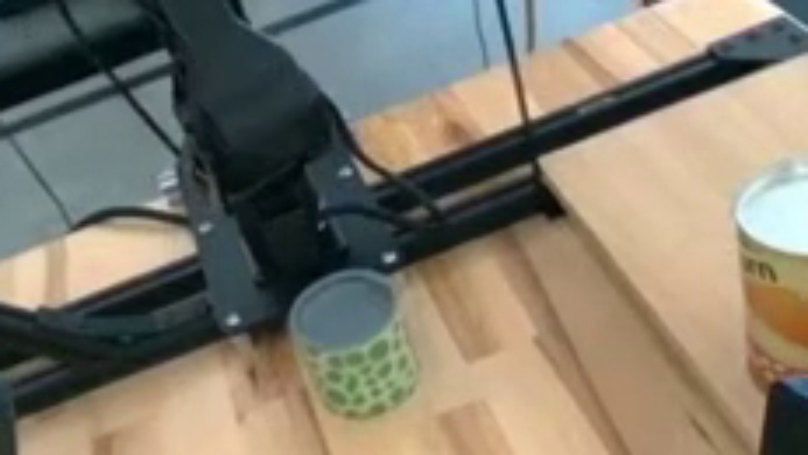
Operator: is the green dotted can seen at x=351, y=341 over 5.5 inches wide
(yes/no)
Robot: no
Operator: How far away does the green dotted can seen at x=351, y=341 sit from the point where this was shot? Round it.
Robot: Approximately 63 centimetres.
